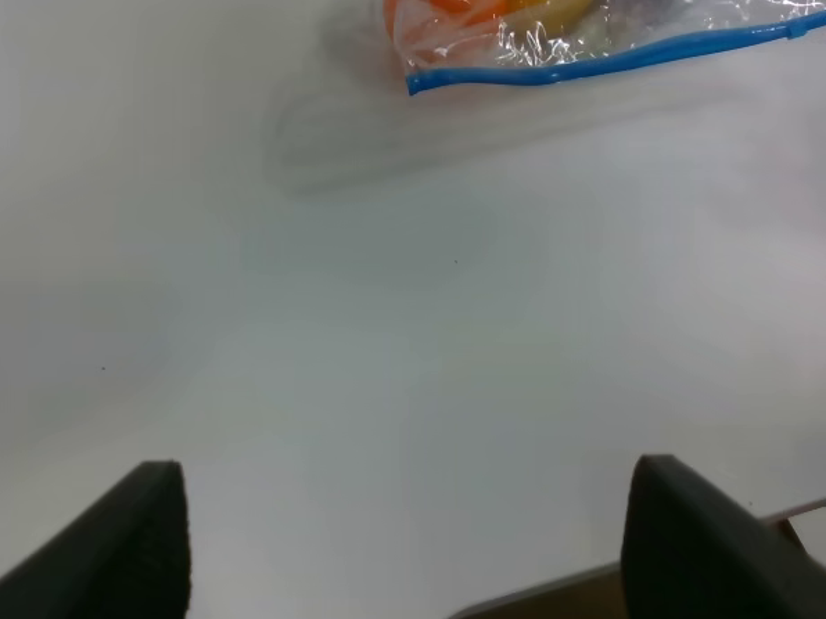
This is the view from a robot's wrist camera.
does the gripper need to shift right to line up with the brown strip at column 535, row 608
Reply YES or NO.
YES
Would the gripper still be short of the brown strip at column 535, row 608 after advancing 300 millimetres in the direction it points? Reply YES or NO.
NO
